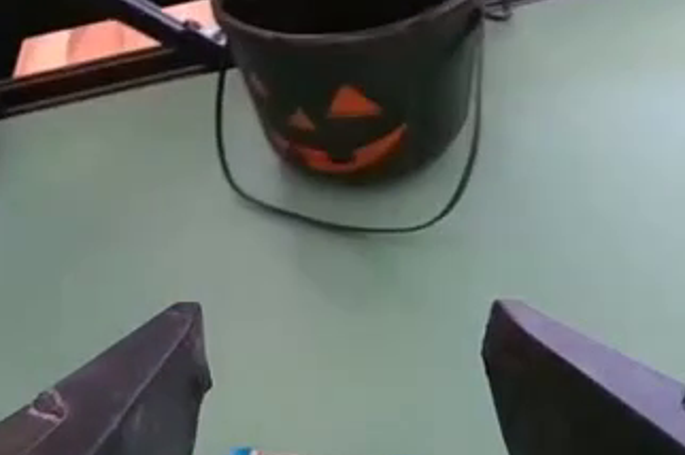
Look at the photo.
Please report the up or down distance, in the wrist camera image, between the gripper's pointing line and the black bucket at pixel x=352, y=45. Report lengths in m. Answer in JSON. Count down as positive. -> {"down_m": -0.013}
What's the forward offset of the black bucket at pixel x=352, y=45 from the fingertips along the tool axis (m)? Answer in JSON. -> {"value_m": 0.297}
